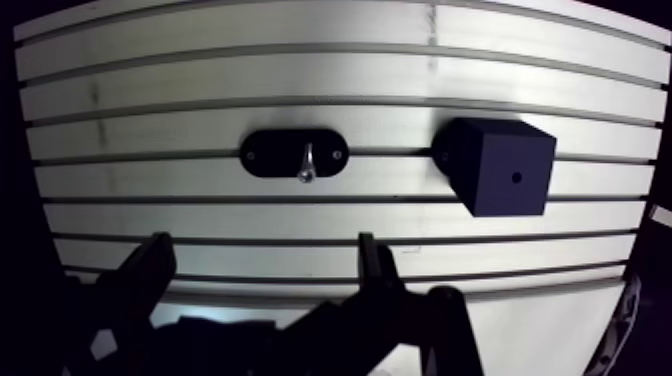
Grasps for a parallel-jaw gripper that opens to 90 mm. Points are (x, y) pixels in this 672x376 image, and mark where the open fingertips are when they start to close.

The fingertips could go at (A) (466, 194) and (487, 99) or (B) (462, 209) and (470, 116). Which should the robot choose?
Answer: B

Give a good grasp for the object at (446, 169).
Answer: [[459, 208], [485, 116]]

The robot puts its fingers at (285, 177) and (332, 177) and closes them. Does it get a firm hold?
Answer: Yes

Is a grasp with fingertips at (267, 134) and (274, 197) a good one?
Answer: No

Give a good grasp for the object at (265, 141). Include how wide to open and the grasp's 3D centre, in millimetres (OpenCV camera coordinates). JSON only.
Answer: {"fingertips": [[294, 193], [308, 122]], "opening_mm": 68, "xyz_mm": [-28, -36, 345]}

